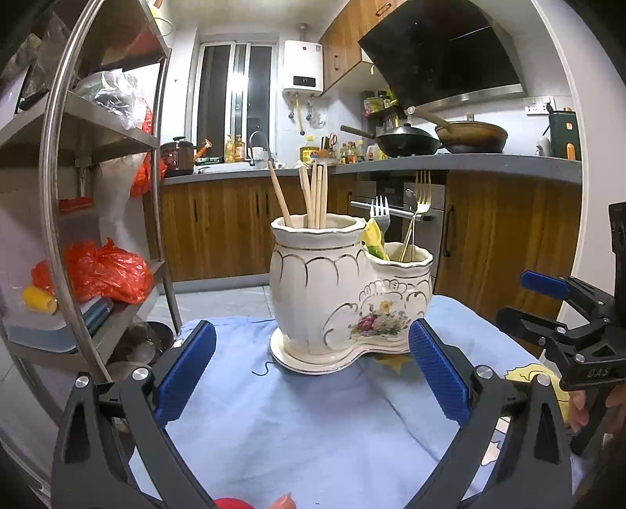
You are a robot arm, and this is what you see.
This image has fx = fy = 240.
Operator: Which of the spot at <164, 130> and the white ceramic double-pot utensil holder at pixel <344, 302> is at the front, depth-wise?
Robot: white ceramic double-pot utensil holder at pixel <344, 302>
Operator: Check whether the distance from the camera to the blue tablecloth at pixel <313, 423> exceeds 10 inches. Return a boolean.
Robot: false
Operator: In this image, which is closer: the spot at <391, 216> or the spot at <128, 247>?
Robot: spot at <391, 216>
